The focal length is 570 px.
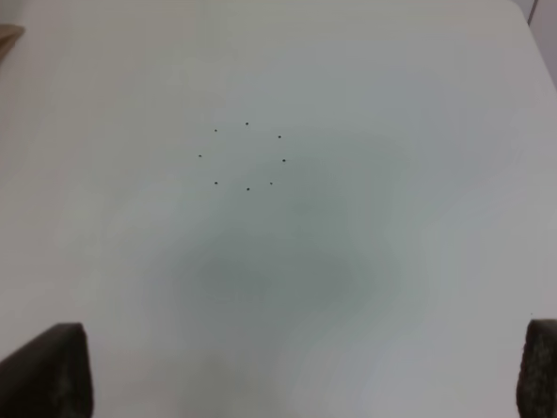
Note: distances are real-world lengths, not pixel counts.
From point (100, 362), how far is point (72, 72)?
31.4 centimetres

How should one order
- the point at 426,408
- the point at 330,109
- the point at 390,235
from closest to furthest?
the point at 426,408, the point at 390,235, the point at 330,109

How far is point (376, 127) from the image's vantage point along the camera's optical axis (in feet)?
1.705

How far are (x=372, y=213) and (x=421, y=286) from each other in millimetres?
74

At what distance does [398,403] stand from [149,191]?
24.8cm

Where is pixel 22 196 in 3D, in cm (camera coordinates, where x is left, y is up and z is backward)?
(20.0, 1.0, -45.6)

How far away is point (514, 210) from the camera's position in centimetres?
45.7

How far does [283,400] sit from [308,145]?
0.231 meters

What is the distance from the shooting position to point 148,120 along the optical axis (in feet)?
1.705

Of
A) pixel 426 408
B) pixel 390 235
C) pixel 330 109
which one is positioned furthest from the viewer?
pixel 330 109

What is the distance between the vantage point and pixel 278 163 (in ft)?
1.596

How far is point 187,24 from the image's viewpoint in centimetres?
62.2

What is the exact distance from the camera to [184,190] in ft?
1.522

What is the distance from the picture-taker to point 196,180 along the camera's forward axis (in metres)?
0.472

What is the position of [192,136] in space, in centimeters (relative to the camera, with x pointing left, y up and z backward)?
(7.6, 6.3, -50.6)

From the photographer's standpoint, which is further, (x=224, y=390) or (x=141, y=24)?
(x=141, y=24)

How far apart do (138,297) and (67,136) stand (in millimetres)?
183

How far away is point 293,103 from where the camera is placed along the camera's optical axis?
21.27 inches

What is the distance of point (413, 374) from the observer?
0.364 meters

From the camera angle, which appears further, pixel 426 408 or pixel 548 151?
pixel 548 151

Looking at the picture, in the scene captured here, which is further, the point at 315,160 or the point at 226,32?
the point at 226,32

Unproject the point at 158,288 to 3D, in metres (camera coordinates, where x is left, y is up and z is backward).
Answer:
(0.084, -0.056, -0.402)

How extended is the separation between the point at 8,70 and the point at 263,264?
335mm
